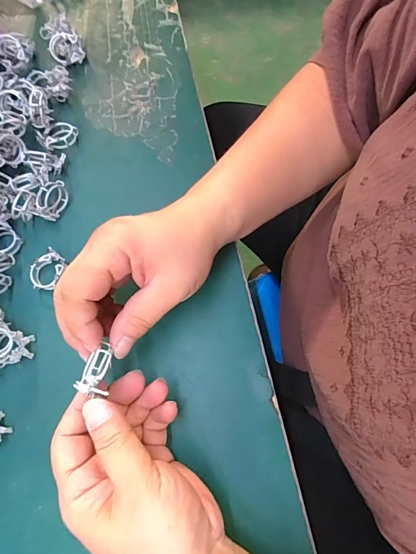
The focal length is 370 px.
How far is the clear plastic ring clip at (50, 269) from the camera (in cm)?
28.9
